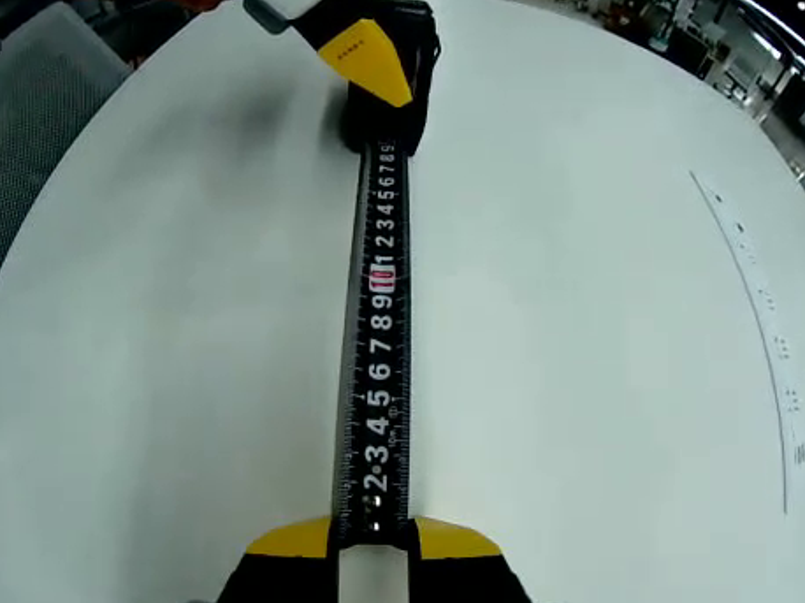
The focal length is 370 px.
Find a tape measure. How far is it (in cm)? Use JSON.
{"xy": [369, 480], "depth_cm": 11.4}
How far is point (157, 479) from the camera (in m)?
0.128
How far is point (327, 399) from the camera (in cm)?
14.4
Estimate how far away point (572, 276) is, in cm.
17.0
